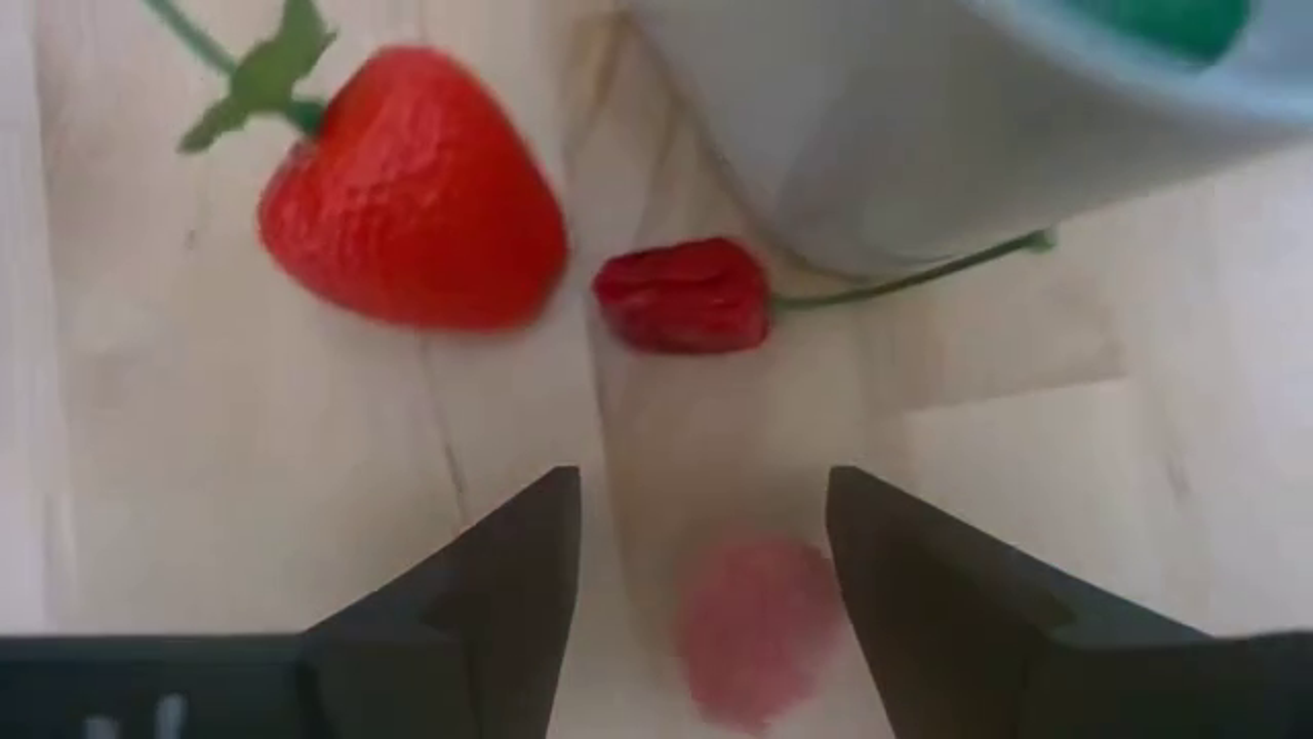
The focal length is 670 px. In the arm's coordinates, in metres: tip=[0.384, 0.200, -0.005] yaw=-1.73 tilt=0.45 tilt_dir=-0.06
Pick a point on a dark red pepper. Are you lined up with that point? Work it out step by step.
Dark red pepper: at (682, 294)
Where the gripper would land: (715, 484)
Gap right in the image ≈ -0.005 m
Gap up in the image ≈ 0.031 m
Image right, in the arm's axes = (cos(yaw), sin(yaw)) = (cos(-1.73), sin(-1.73)) = (-0.159, -0.987)
Image up, in the arm's axes = (-sin(yaw), cos(yaw)) = (0.987, -0.159)
Move = gap right × image right + gap up × image up = -0.005 × (-0.159, -0.987) + 0.031 × (0.987, -0.159) = (0.031, 0.000) m
Target = tip + move = (0.384, 0.200) + (0.031, 0.000) = (0.415, 0.200) m
Distance to move = √(0.031² + 0.000²) = 0.031 m
Lined up (within 0.02 m)? 0.031 ≥ 0.02, so no
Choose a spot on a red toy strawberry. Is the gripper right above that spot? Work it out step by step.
Red toy strawberry: at (413, 224)
Where the gripper would land: (715, 484)
Gap right in the image ≈ -0.040 m
Gap up in the image ≈ 0.036 m
Image right, in the arm's axes = (cos(yaw), sin(yaw)) = (cos(-1.73), sin(-1.73)) = (-0.159, -0.987)
Image up, in the arm's axes = (-sin(yaw), cos(yaw)) = (0.987, -0.159)
Move = gap right × image right + gap up × image up = -0.040 × (-0.159, -0.987) + 0.036 × (0.987, -0.159) = (0.042, 0.034) m
Target = tip + move = (0.384, 0.200) + (0.042, 0.034) = (0.426, 0.234) m
Distance to move = √(0.042² + 0.034²) = 0.054 m
Lined up (within 0.02 m)? 0.054 ≥ 0.02, so no
